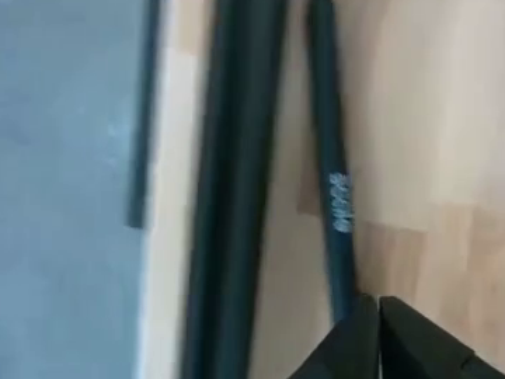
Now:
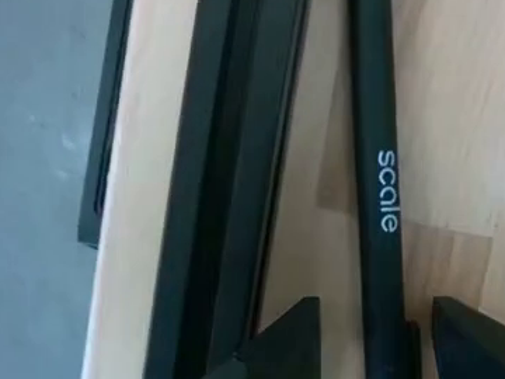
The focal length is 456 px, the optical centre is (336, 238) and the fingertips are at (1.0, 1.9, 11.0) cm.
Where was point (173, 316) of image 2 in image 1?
[197, 297]
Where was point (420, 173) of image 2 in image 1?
[369, 178]
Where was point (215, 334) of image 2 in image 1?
[225, 309]
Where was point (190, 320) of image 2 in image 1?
[208, 300]
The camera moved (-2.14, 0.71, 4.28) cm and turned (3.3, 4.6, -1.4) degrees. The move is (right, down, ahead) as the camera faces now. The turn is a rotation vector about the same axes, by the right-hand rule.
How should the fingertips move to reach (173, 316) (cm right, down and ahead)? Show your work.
Match in image 1: (197, 297)
Lens distortion: small
Corrected for the turn = (197, 297) rotated by (-3.3, -4.6, 1.4) degrees = (153, 322)
Parallax in x = 153 - 173 = -20 px
Pixels from centre = 153 - 336 = -183 px
Depth = (focal length × move right - pixels from centre × move ahead) / parallax = (456 × (-2.14) - (-183) × 4.28) / (-20) = (-975.84 - (-783.24)) / (-20) = -192.6 / (-20) = 9.6 cm
Right of the camera = (x - centre x) × depth / focal length = (173 - 336) × 9.6 / 456 = -3.4 cm
Down from the camera = (y - centre y) × depth / focal length = (316 - 238) × 9.6 / 456 = 1.6 cm
Offset = (right, down, depth) - fingertips = (-3.4, 1.6, 9.6) - (1.0, 1.9, 11.0) = (-4.4, -0.3, -1.4) cm
Between the fingers? maybe
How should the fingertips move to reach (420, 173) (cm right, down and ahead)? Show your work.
Match in image 1: (369, 178)
Lens distortion: small
Corrected for the turn = (369, 178) rotated by (-3.3, -4.6, 1.4) degrees = (333, 205)
Parallax in x = 333 - 420 = -87 px
Pixels from centre = 333 - 336 = -3 px
Depth = (focal length × move right - pixels from centre × move ahead) / parallax = (456 × (-2.14) - (-3) × 4.28) / (-87) = (-975.84 - (-12.84)) / (-87) = -963 / (-87) = 11.1 cm
Right of the camera = (x - centre x) × depth / focal length = (420 - 336) × 11.1 / 456 = 2.0 cm
Down from the camera = (y - centre y) × depth / focal length = (173 - 238) × 11.1 / 456 = -1.6 cm
Offset = (right, down, depth) - fingertips = (2.0, -1.6, 11.1) - (1.0, 1.9, 11.0) = (1.0, -3.5, 0.1) cm
Between the fingers? no
